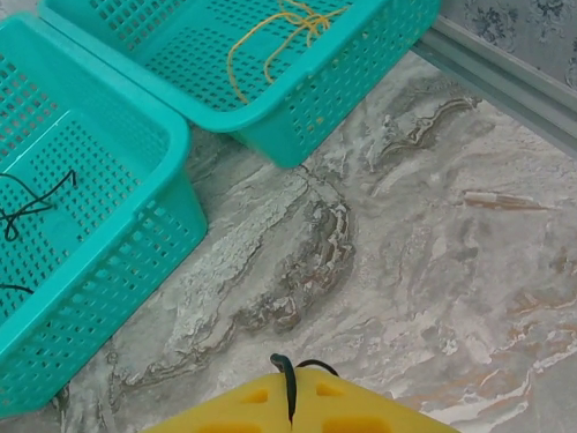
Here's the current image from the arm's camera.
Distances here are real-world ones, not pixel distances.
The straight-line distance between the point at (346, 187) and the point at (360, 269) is 0.068 m.
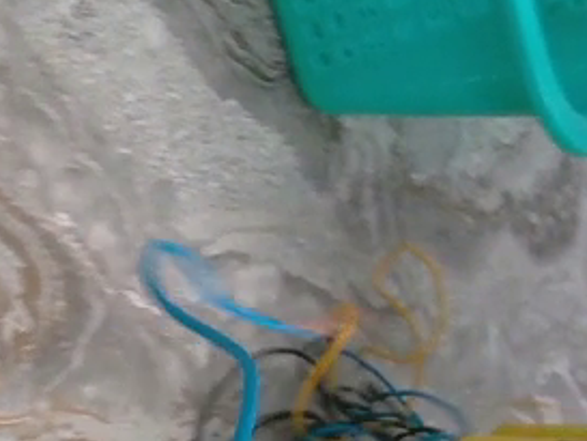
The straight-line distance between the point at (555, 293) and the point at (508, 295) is 0.059 m.
